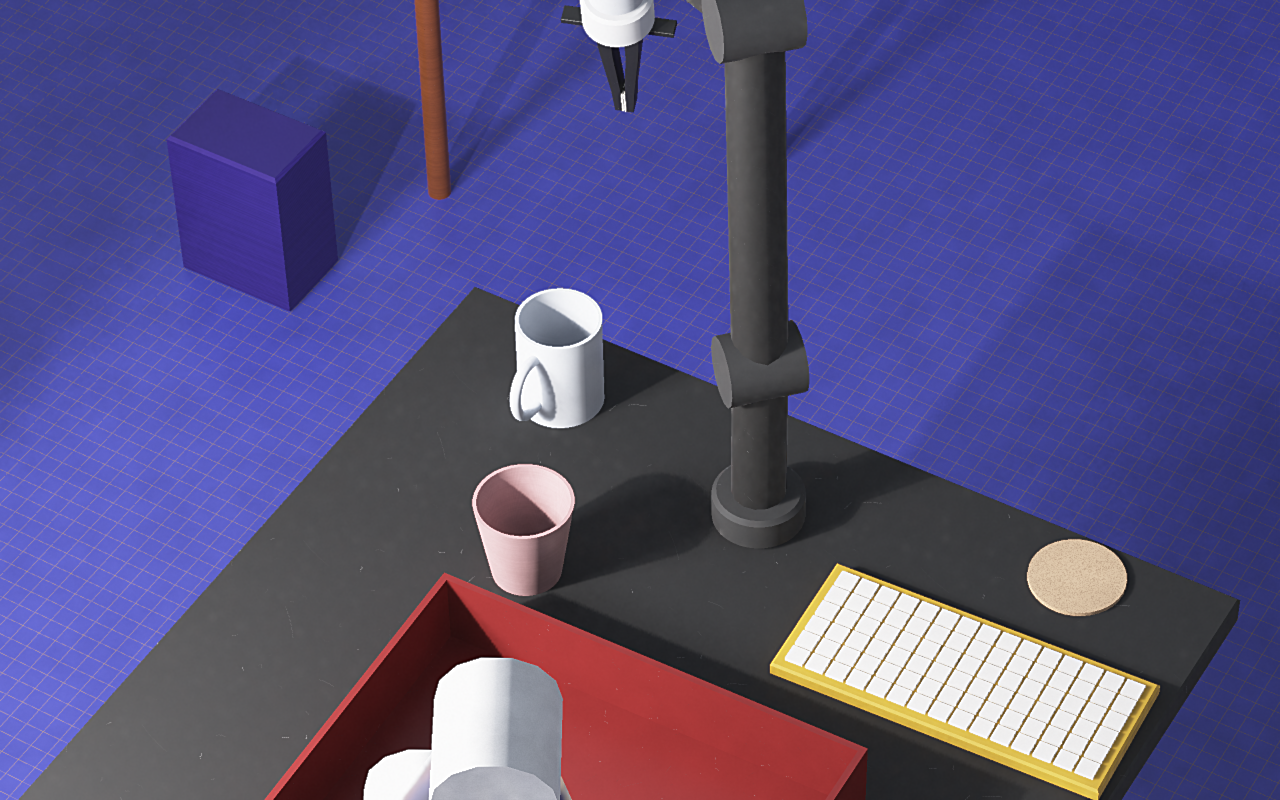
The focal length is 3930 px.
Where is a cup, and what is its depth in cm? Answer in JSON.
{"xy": [524, 526], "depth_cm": 342.0}
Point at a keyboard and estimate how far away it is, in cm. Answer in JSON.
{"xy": [966, 681], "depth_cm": 329.7}
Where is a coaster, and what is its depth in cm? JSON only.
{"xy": [1077, 577], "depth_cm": 339.5}
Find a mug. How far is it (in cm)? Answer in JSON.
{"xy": [558, 359], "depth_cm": 347.3}
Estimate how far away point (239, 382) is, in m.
4.519
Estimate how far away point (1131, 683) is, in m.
3.293
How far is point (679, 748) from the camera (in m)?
3.269
